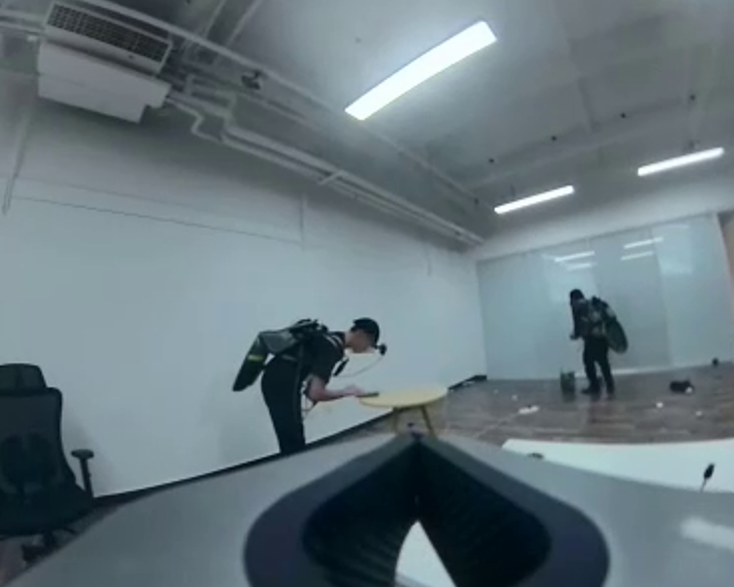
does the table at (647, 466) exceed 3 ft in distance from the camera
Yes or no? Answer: no
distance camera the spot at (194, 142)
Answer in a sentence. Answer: The spot at (194, 142) sits about 7.3 ft away.
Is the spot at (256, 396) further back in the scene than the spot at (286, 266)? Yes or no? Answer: no
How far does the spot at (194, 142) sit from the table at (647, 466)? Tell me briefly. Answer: Approximately 10.4 ft.
